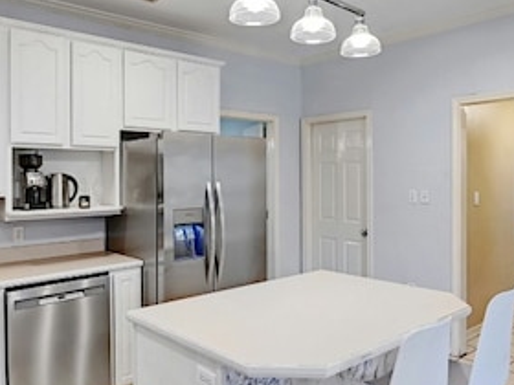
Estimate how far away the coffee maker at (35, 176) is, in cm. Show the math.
Opposite edges: (32, 151), (33, 209)
True span ≈ 38.1 cm
Span in the image = √((33 − 32)² + (209 − 151)²) = 58 px
Focal length ≈ 490 px
Distance = focal length × true span ÷ span in the image = 490 × 38.1 ÷ 58 = 321.9 cm
